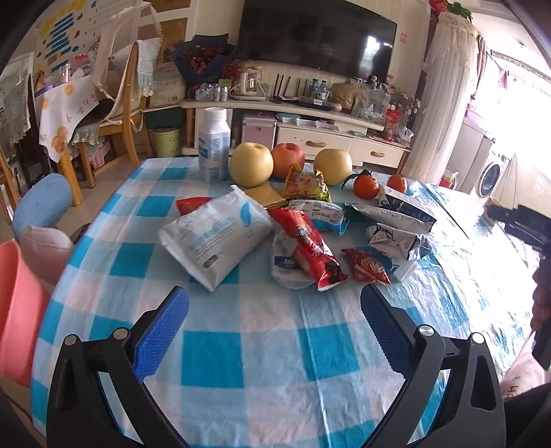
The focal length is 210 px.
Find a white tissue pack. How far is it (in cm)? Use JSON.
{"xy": [213, 234], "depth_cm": 23.6}
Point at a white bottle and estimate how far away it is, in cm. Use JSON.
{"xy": [214, 144], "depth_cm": 32.4}
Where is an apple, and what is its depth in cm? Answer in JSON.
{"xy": [287, 159], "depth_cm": 37.8}
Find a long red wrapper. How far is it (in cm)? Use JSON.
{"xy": [307, 245], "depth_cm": 22.0}
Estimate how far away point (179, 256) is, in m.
0.211
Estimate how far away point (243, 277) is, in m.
0.230
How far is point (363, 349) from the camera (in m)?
0.177
